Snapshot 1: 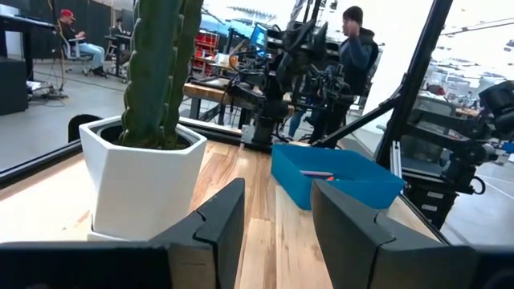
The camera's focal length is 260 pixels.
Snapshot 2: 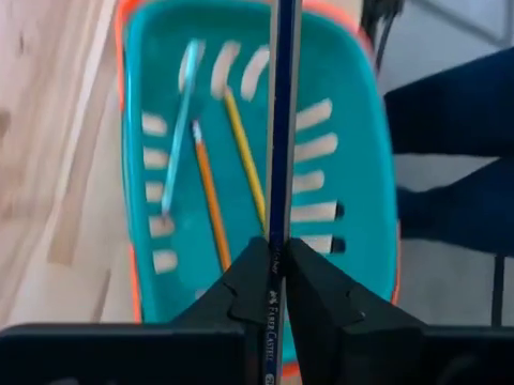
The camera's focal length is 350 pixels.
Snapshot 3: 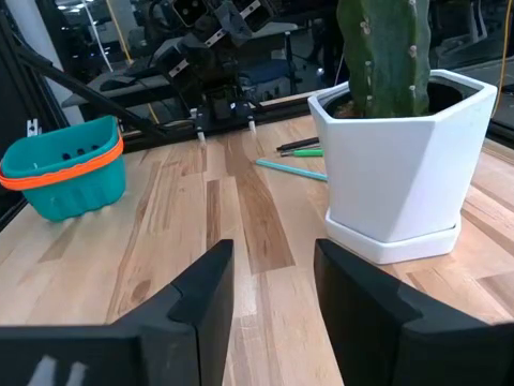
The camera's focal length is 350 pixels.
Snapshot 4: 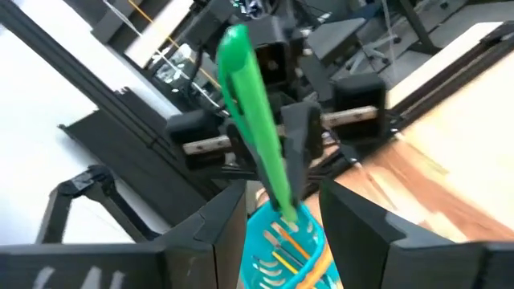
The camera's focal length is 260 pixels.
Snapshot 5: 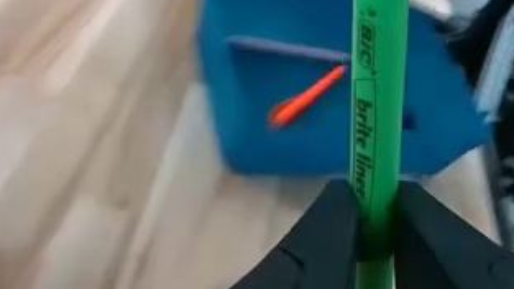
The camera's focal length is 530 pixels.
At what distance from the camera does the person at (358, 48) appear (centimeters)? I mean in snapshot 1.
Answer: Approximately 60.7 cm.
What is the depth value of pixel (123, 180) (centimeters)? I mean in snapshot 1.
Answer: Approximately 27.0 cm.
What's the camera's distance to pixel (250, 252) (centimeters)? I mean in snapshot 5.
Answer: Approximately 39.7 cm.
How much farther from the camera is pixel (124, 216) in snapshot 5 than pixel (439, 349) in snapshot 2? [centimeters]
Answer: 34.6 cm.
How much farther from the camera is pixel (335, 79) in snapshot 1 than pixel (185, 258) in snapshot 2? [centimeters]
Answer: 39.0 cm.
